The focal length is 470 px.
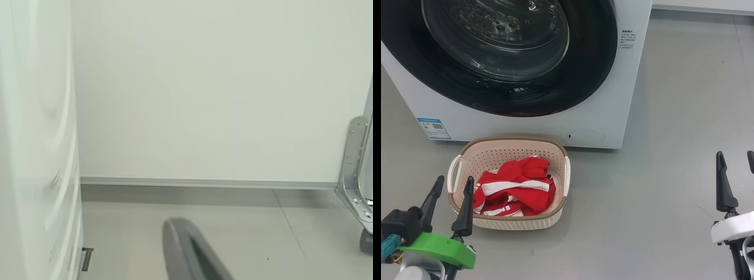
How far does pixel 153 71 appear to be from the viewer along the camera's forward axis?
1.06m

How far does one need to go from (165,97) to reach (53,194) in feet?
1.73

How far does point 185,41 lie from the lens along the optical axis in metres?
1.05

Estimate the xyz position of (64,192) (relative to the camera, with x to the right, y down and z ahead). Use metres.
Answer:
(-0.188, 0.077, 0.709)

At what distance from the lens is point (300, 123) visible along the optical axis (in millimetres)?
1138

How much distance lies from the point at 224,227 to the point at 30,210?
2.415 feet

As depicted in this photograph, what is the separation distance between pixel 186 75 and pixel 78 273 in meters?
0.49

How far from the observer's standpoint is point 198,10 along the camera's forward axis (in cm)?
102.6

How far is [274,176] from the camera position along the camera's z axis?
1.18 metres

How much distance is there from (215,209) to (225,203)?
4.5 centimetres

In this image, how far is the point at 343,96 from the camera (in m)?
1.12

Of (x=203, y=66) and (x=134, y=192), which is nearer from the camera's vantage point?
(x=203, y=66)

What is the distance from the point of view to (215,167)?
116.4 cm

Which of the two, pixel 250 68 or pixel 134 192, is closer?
pixel 250 68

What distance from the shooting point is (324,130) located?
1150mm

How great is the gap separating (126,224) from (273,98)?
434 millimetres

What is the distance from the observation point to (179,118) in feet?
3.64

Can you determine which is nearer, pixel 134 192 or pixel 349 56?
pixel 349 56

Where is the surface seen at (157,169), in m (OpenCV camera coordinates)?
(-0.070, 0.070, 1.154)

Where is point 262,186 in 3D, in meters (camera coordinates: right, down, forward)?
(0.177, 0.115, 1.203)

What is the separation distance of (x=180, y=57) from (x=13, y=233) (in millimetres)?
689
